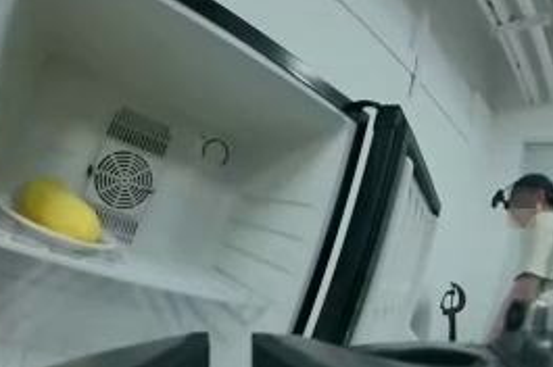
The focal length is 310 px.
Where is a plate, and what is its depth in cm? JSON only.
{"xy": [53, 238], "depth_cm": 25.2}
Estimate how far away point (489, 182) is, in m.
2.156
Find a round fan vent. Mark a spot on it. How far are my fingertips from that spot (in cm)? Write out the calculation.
Where the fingertips would meet: at (257, 325), depth ~ 11.0 cm
Round fan vent: at (122, 180), depth ~ 42.9 cm
Forward = object depth - fingertip depth = 42.9 - 11.0 = 31.9 cm
Right of the fingertips ~ -16.8 cm
Down from the fingertips ~ -5.4 cm
Straight-line distance = sqrt(forward**2 + right**2 + down**2) = sqrt(31.9**2 + (-16.8)**2 + (-5.4)**2) = 36.5 cm
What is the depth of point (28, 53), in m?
0.308
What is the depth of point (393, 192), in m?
0.324
